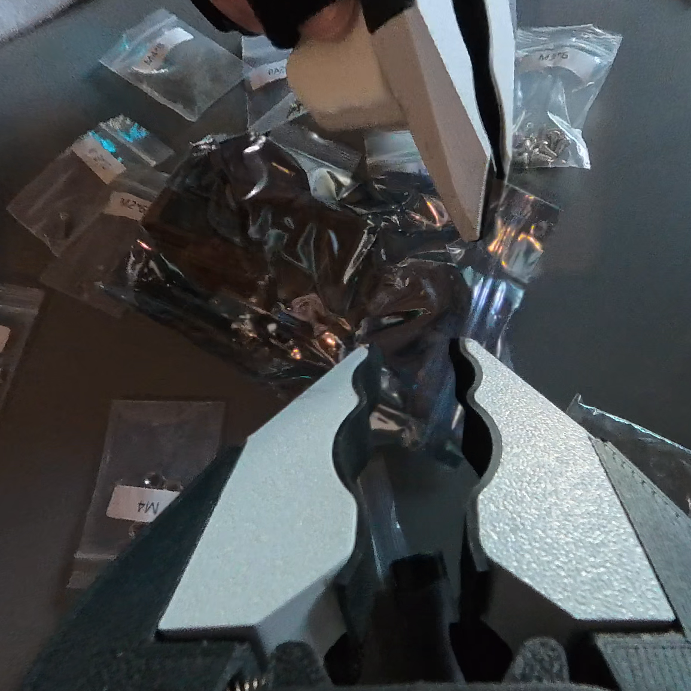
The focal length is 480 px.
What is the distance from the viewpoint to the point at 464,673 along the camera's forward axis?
4.93 inches

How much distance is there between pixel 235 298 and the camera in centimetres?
17.7

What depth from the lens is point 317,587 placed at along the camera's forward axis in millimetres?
67

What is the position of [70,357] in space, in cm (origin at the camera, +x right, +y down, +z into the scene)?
(-9.8, 0.6, 19.8)

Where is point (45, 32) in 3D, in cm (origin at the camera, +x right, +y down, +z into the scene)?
(-13.6, -14.5, 27.1)

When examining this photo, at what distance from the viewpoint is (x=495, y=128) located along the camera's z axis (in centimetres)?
15.7

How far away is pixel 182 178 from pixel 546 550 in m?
0.175

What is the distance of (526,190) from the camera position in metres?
0.181

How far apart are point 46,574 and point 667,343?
0.218m

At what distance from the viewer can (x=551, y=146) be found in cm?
17.9

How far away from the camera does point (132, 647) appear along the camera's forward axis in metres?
0.063

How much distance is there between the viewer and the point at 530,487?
0.078m

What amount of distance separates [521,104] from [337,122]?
0.243ft

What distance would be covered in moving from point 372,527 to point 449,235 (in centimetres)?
10.2

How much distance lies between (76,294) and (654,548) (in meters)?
0.212

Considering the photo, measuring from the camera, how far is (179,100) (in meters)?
0.235

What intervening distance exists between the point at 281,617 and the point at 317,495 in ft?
0.073

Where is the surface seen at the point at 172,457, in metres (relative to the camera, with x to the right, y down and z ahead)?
(-0.056, 0.039, 0.172)
